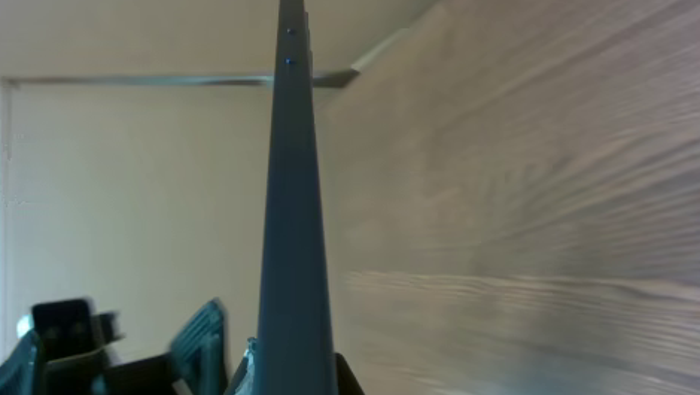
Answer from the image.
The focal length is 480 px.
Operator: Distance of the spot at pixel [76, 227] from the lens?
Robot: The spot at pixel [76, 227] appears at a camera distance of 87.7 centimeters.
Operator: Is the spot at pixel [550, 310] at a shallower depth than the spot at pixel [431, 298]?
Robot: Yes
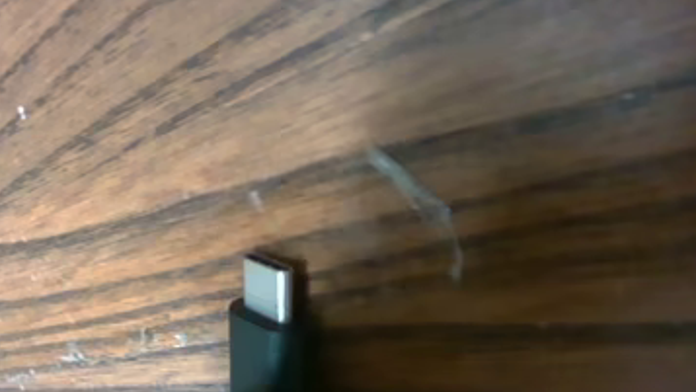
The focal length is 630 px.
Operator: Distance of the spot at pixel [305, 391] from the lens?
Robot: The spot at pixel [305, 391] appears at a camera distance of 8.5 centimeters.
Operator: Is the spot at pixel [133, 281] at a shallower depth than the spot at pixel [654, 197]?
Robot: No
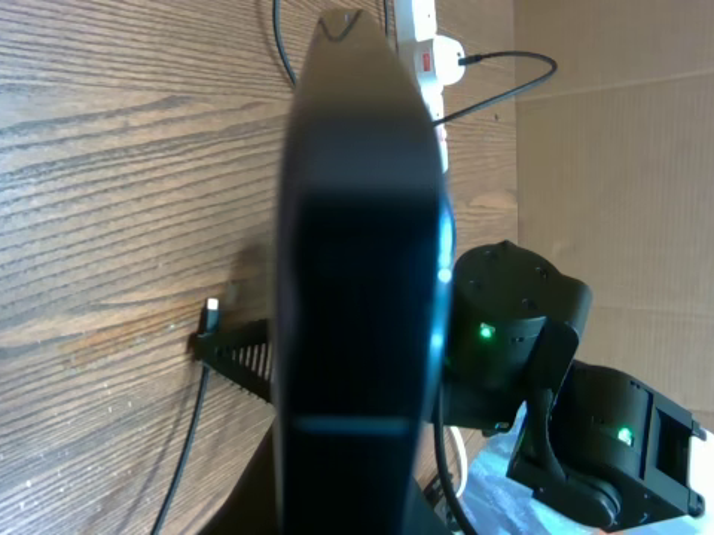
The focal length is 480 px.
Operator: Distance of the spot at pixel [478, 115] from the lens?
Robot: The spot at pixel [478, 115] appears at a camera distance of 75.7 centimeters.
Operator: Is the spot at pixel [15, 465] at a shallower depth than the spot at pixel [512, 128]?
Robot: Yes
